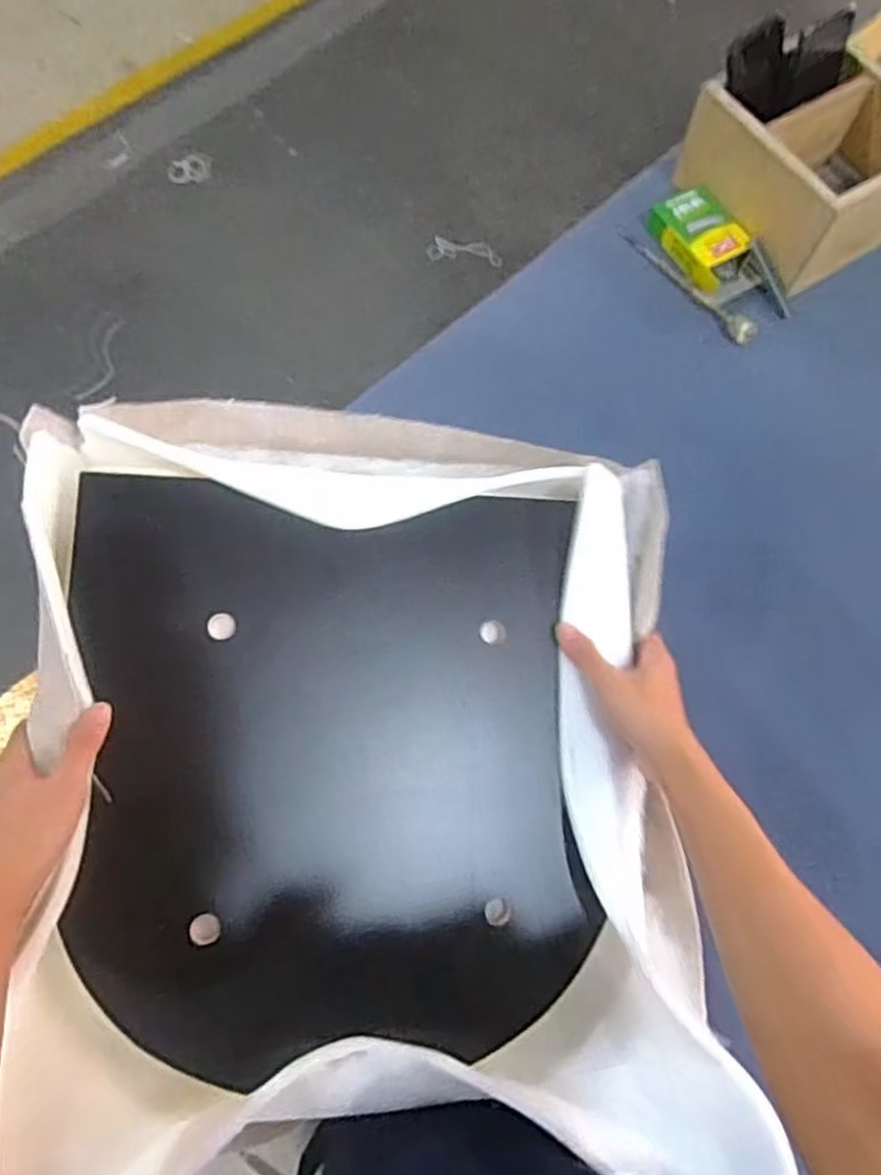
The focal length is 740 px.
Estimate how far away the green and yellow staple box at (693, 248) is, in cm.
88.3
